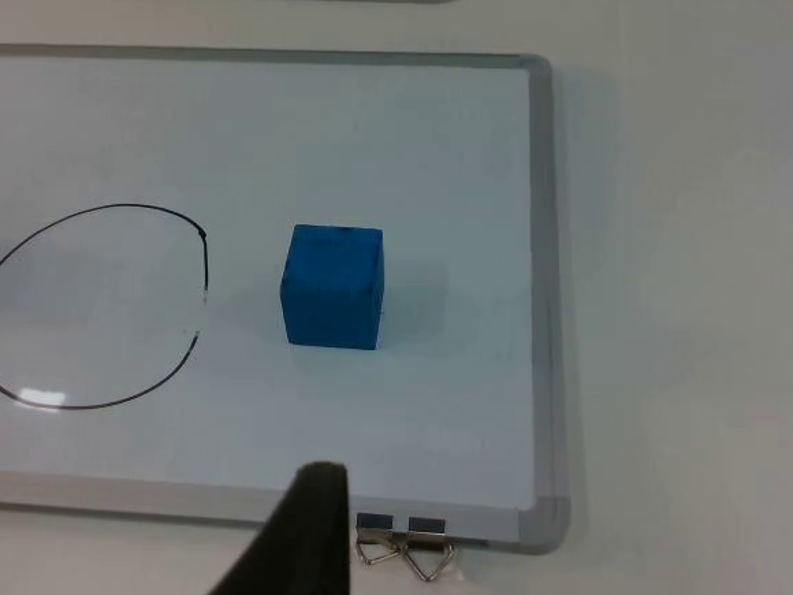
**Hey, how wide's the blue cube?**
approx. 5.7 cm

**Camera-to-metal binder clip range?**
approx. 39.7 cm

